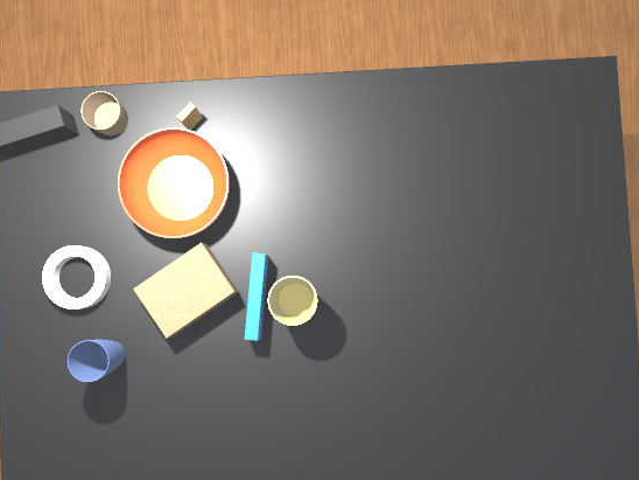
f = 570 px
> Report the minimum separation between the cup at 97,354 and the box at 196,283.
About 0.080 meters
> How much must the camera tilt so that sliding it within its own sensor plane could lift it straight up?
About 85°
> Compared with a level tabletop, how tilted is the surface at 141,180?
About 36°
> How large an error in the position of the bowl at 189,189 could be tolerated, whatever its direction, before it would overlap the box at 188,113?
About 0.010 meters
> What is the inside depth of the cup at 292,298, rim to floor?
About 0.093 meters
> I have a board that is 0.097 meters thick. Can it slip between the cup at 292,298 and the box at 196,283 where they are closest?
Nope
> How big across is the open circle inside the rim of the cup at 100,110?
About 0.066 meters
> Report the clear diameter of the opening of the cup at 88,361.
About 0.066 meters
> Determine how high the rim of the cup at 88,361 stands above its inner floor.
About 0.103 meters
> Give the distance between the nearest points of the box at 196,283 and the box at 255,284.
About 0.024 meters
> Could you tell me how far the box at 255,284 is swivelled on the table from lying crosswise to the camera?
About 85°
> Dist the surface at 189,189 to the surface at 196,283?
About 0.181 meters
